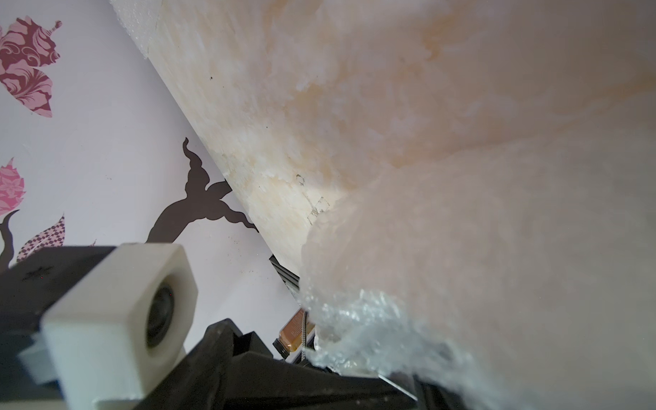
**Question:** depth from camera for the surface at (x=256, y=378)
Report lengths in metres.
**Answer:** about 0.108 m

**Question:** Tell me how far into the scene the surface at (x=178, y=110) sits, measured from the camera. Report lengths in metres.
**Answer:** about 0.468 m

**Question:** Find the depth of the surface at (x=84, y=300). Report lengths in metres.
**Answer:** about 0.059 m

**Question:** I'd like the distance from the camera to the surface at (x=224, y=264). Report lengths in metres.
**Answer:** about 0.548 m

